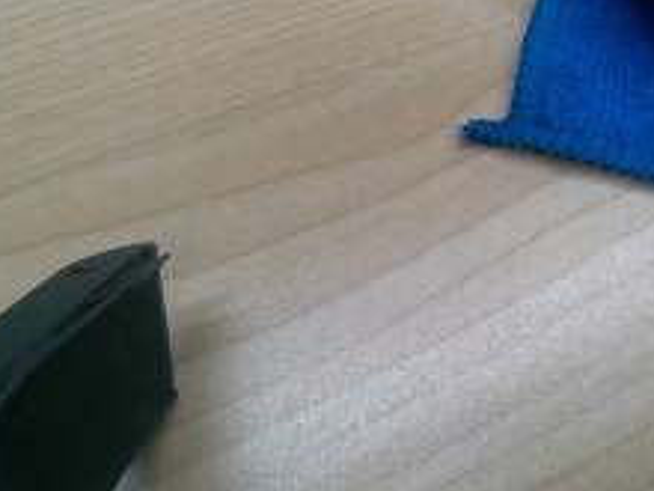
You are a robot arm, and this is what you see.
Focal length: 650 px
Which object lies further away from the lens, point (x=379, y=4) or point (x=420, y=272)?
Point (x=379, y=4)
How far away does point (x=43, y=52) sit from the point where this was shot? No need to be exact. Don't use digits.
Five inches
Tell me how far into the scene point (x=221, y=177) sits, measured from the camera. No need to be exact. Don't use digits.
Five inches
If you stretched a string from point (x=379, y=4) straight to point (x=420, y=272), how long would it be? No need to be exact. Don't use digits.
Two inches
